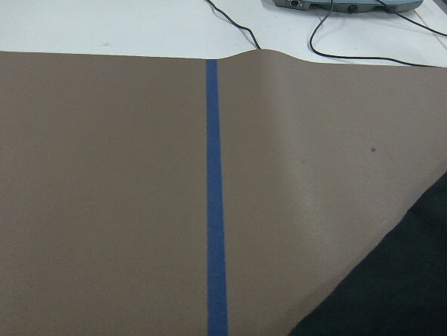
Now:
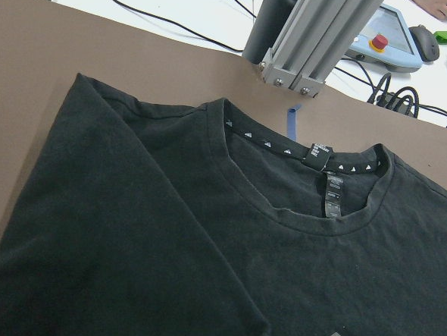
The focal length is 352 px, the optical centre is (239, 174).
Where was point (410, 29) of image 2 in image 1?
out of view
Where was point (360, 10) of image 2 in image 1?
out of view
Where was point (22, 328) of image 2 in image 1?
out of view
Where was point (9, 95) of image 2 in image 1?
[419, 162]
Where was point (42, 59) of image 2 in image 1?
[407, 120]
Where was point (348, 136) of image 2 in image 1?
out of view
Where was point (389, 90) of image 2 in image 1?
out of view
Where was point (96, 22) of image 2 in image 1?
[408, 73]
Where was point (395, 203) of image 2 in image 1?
out of view
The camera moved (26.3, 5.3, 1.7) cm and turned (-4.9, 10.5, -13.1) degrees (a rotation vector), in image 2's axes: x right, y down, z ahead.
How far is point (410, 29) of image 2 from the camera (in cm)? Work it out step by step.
Same point in image 1: out of view, so can't triangulate
Depth by eye ≈ 83.7 cm
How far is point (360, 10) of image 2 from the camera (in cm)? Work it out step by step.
Same point in image 1: out of view, so can't triangulate
Depth by eye ≈ 31.4 cm
